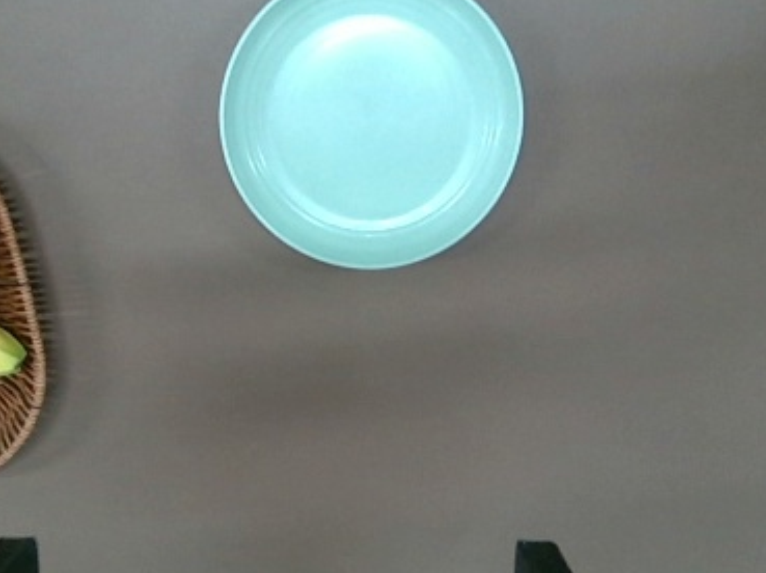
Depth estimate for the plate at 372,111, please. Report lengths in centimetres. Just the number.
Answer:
54.0
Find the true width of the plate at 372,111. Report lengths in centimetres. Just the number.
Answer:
19.9
